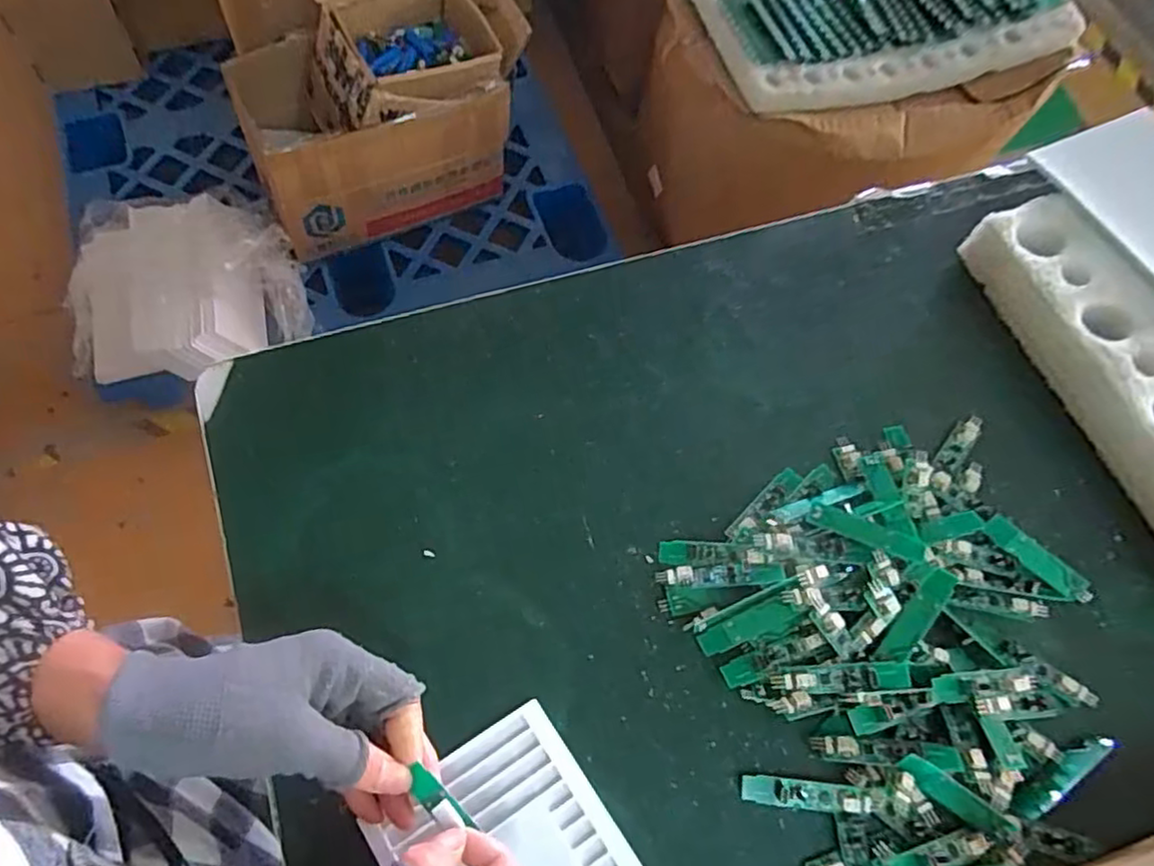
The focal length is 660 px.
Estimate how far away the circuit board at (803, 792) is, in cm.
33.7
